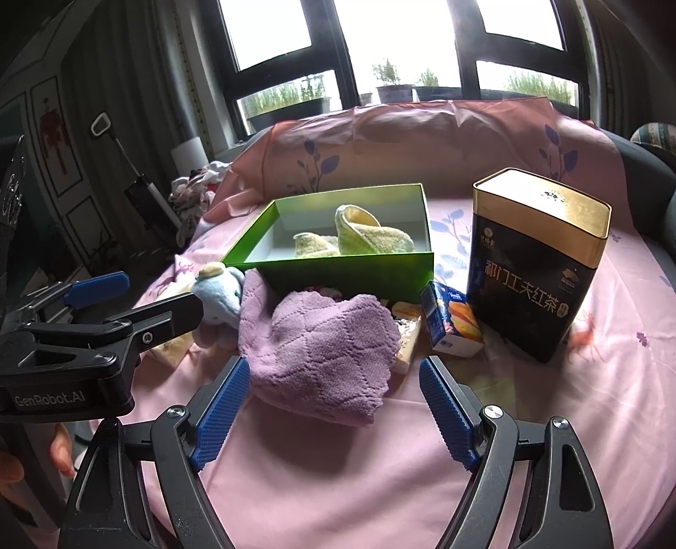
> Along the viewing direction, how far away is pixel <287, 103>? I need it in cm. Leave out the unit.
111.7
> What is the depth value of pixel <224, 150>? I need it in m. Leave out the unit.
1.191
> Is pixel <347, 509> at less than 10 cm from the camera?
No
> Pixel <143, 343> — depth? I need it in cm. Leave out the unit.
8.0
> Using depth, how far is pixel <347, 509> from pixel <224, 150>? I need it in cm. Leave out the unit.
152.9
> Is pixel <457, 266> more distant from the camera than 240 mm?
Yes
